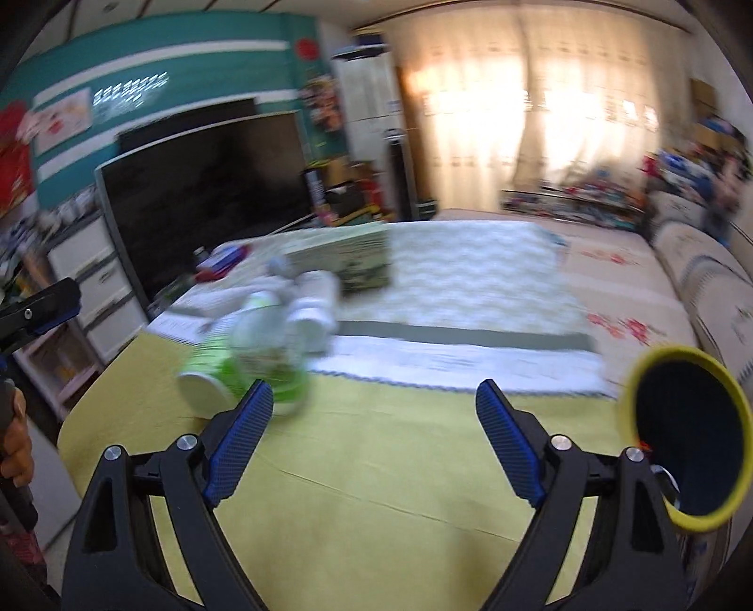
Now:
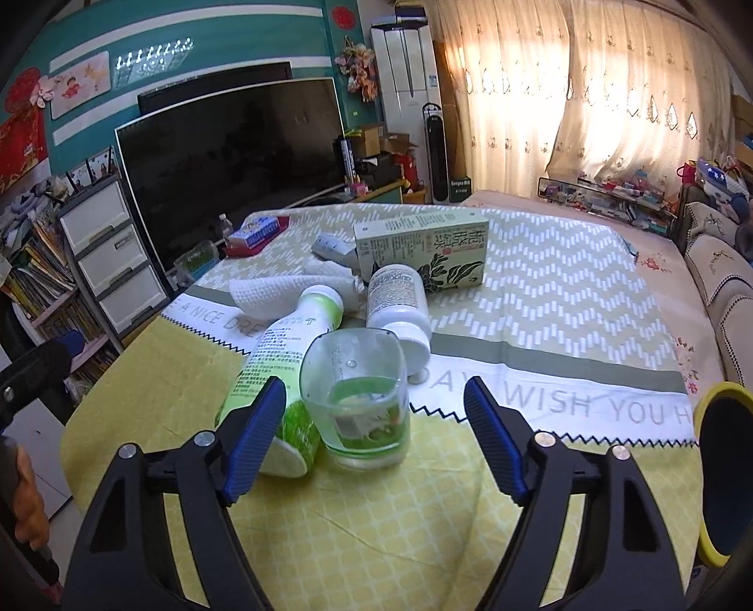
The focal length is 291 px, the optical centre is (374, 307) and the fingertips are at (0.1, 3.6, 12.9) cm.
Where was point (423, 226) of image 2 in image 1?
[336, 239]
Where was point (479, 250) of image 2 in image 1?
[383, 254]
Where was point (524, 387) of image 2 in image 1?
[416, 354]
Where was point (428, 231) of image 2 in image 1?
[338, 242]
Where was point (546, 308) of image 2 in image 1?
[448, 294]
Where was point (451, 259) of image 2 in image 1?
[362, 263]
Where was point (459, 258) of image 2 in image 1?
[367, 262]
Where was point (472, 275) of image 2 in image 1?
[380, 275]
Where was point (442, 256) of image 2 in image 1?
[354, 261]
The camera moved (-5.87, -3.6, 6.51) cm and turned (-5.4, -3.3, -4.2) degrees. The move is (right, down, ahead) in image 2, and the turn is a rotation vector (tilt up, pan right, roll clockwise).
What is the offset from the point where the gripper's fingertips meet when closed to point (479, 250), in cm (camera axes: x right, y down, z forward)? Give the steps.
In image 1: (383, 254)
Lens distortion: too large to triangulate
Estimated depth ≈ 24.4 cm
Right of the camera ≈ 9.5 cm
Down from the camera ≈ -5.1 cm
From the fingertips = (right, down, depth) − fingertips = (9.5, -5.1, 24.4) − (0.1, 3.6, 12.9) = (9.4, -8.7, 11.5) cm
If I closed now, would that point be between the fingertips? no
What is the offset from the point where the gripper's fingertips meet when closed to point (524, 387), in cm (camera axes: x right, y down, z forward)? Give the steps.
In image 1: (416, 354)
Lens distortion: too large to triangulate
Estimated depth ≈ 17.4 cm
Right of the camera ≈ 10.3 cm
Down from the camera ≈ 5.5 cm
From the fingertips = (right, down, depth) − fingertips = (10.3, 5.5, 17.4) − (0.1, 3.6, 12.9) = (10.2, 1.9, 4.5) cm
If I closed now, would that point be between the fingertips? no
